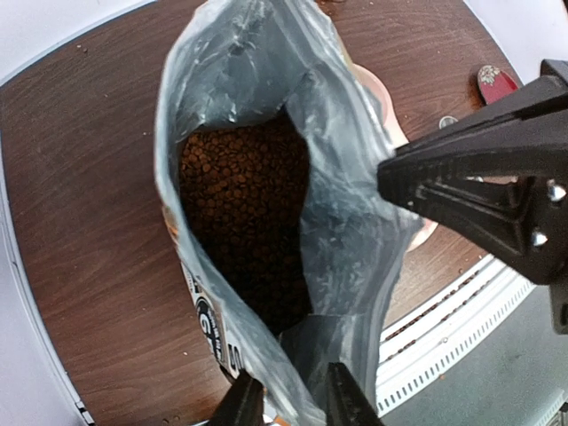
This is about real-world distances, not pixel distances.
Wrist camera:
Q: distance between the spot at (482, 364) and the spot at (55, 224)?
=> Roughly 29.0 inches in a straight line.
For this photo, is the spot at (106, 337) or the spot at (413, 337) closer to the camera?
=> The spot at (106, 337).
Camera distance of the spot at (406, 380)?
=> Maybe 15.4 inches.
